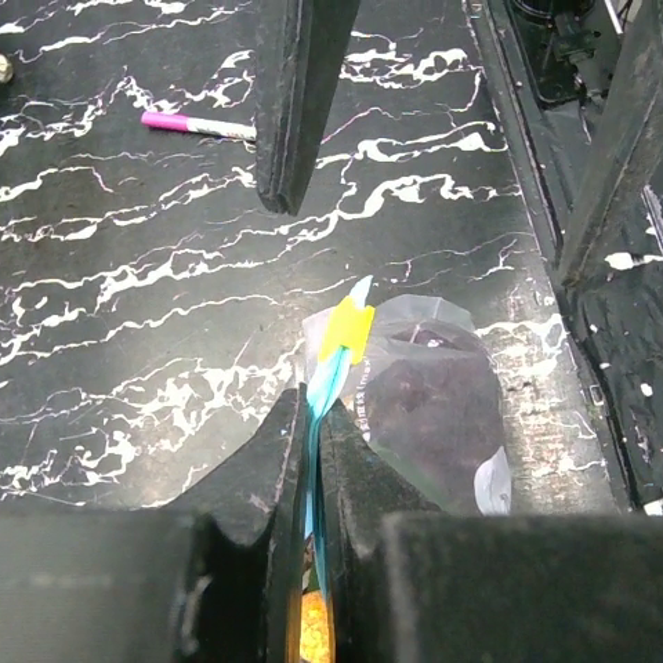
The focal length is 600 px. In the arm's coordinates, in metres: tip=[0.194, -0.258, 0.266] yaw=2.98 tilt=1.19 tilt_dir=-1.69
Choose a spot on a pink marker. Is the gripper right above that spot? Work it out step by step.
Pink marker: at (176, 123)
Where the gripper would land: (367, 485)
Offset right in the picture ≈ -0.149 m
Offset up in the picture ≈ 0.289 m
Picture right, in the arm's axes = (cos(yaw), sin(yaw)) = (cos(2.98), sin(2.98)) = (-0.987, 0.161)
Picture up, in the arm's axes = (-sin(yaw), cos(yaw)) = (-0.161, -0.987)
Move = offset right × picture right + offset up × picture up = -0.149 × (-0.987, 0.161) + 0.289 × (-0.161, -0.987) = (0.101, -0.309) m
Goal = tip + move = (0.194, -0.258) + (0.101, -0.309) = (0.295, -0.567) m
Length of the move = √(0.101² + (-0.309)²) = 0.325 m
Lined up (within 0.02 m)? 0.325 ≥ 0.02, so no
